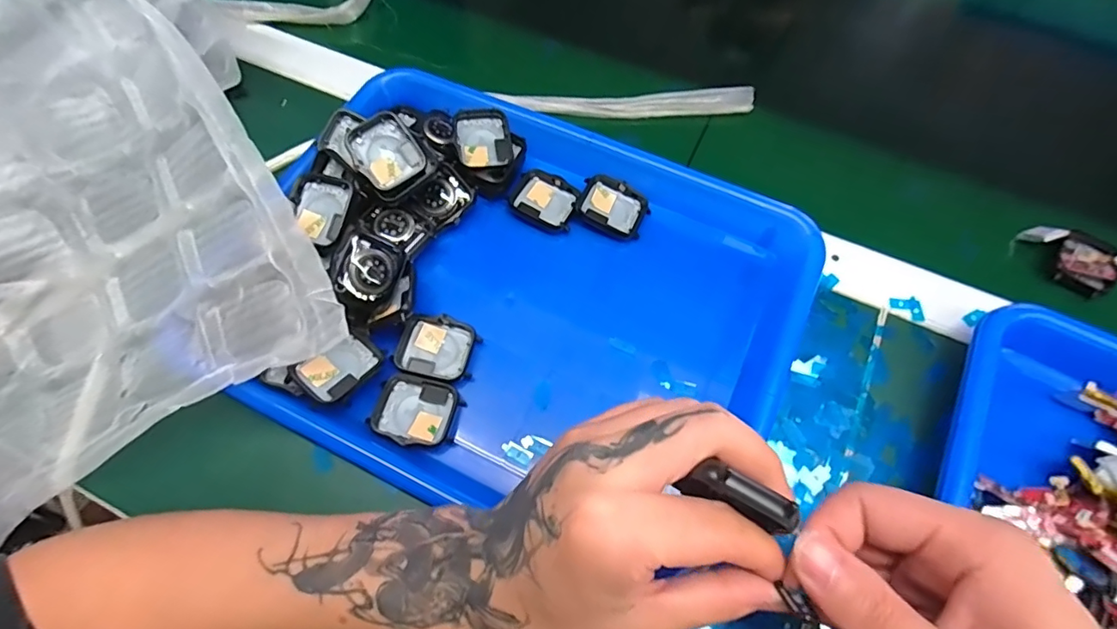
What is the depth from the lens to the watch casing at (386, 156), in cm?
32.1
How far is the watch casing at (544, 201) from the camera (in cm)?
35.2
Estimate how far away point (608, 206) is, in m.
0.345
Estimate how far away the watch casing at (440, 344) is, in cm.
31.3
